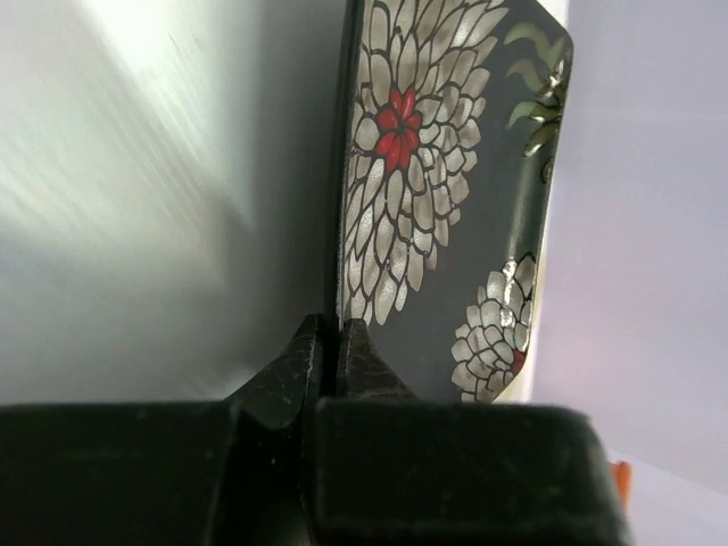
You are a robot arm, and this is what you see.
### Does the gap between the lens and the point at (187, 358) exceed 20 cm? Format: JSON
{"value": false}

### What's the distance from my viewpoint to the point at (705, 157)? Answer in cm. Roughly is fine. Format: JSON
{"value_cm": 45}

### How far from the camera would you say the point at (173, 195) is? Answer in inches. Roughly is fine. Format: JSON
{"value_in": 4}

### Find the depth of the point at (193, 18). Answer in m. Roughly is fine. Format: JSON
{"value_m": 0.09}

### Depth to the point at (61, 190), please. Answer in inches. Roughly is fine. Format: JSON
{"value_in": 3}

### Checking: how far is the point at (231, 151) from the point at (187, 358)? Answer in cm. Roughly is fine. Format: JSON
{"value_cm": 5}

